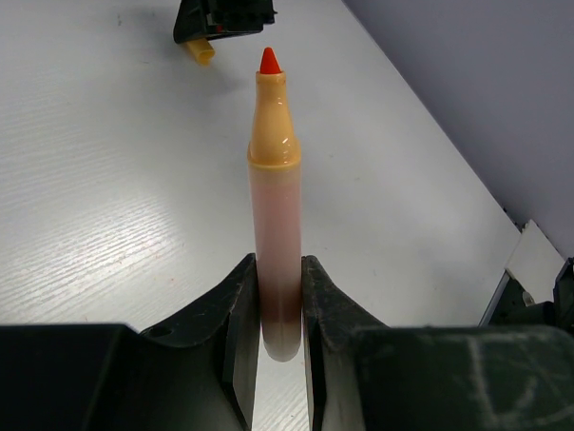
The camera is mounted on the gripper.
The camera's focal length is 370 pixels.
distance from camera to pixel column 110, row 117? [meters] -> 0.325 m
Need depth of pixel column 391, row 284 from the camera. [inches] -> 16.3 in
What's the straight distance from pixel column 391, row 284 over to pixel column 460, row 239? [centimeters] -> 18.3 cm
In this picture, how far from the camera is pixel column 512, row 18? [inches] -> 22.9 in
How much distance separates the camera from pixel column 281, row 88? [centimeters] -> 9.5 cm
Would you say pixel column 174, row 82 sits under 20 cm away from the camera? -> No
